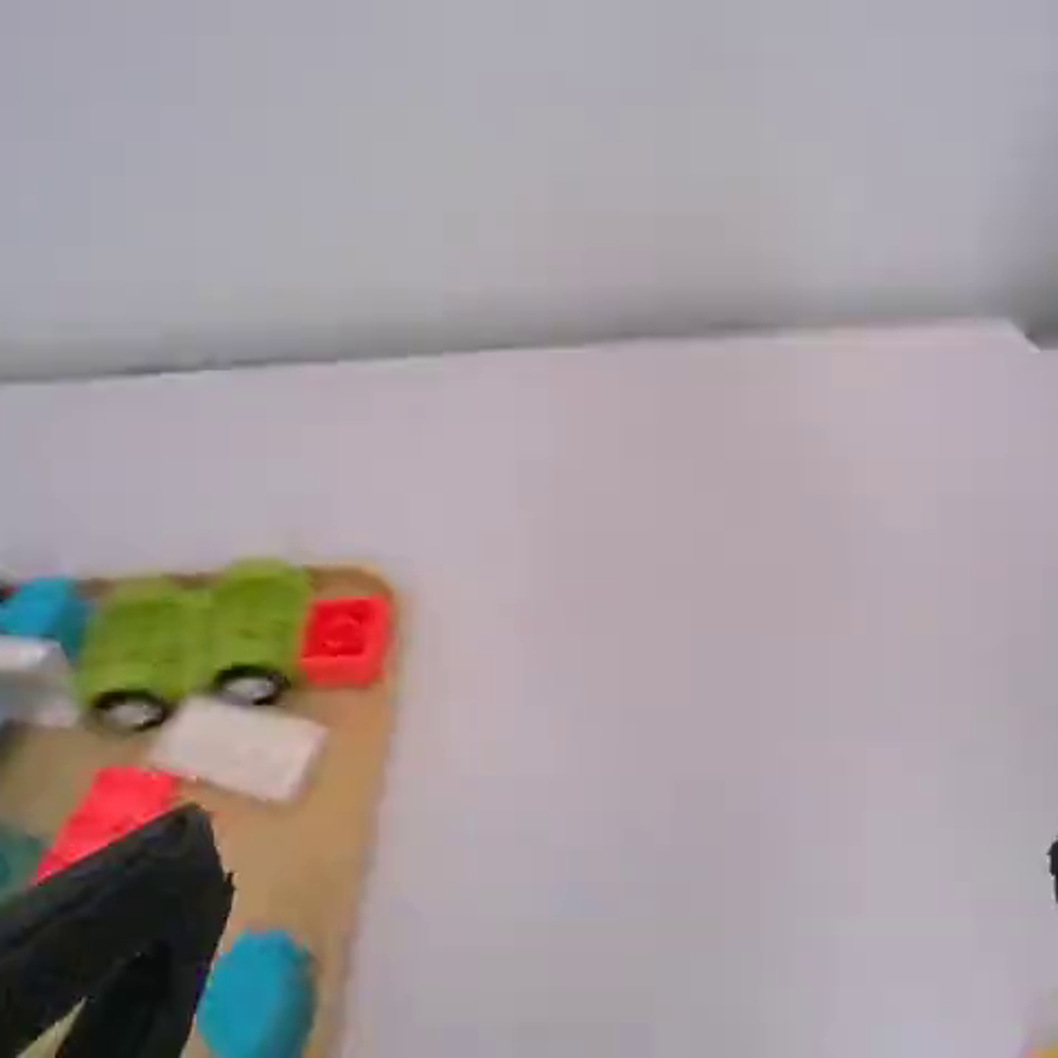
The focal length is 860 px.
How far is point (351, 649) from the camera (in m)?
0.361
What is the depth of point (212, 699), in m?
0.354
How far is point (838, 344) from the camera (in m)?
0.498
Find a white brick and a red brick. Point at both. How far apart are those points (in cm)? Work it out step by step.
White brick: at (236, 752), depth: about 33.9 cm
Red brick: at (349, 640), depth: about 36.0 cm
Gap across the image: about 5.7 cm
Depth gap = 36.0 - 33.9 = 2.1 cm
Distance = sqrt(gap across the image^2 + depth gap^2) = sqrt(5.7^2 + 2.1^2) = 6.1 cm
